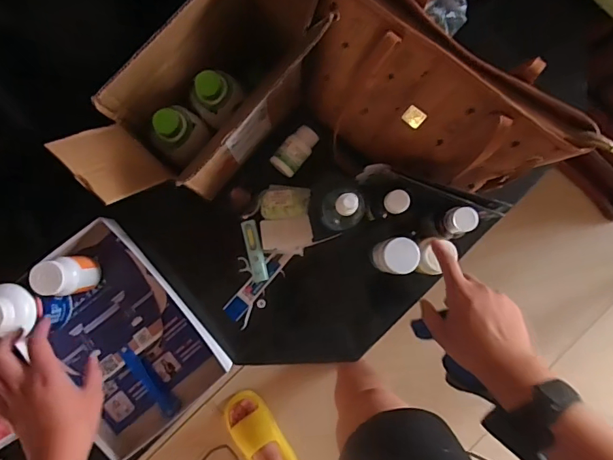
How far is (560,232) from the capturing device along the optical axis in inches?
45.91

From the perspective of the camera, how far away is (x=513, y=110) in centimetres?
49.1

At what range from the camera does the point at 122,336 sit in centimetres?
66.0

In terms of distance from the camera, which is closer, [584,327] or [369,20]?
[369,20]

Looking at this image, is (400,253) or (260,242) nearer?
(400,253)

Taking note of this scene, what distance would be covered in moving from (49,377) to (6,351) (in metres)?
0.058

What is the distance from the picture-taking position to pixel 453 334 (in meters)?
0.459

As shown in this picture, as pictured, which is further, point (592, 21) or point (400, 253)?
point (592, 21)

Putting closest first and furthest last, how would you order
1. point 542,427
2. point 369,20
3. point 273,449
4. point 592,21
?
point 542,427 → point 369,20 → point 592,21 → point 273,449

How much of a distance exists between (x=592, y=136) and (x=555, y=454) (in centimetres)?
33.1

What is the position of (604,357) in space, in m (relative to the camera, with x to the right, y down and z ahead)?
(0.821, 0.351, 1.258)

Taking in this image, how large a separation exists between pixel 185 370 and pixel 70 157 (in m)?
0.366

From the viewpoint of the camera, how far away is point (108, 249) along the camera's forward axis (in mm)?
675

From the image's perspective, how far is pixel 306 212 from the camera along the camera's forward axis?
669mm

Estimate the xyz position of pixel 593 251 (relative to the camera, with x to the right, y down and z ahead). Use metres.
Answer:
(0.761, 0.058, 1.209)

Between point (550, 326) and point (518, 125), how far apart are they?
2.986ft

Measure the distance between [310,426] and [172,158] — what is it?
0.925 m

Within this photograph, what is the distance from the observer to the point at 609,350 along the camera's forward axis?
1.256 meters

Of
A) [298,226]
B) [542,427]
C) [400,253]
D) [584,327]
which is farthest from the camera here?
[584,327]

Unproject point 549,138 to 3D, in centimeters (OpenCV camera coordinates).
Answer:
(26.3, -9.9, 49.3)

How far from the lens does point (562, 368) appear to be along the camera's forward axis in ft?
4.047

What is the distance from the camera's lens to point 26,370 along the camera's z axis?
43.2 centimetres

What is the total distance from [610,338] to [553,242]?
352 mm
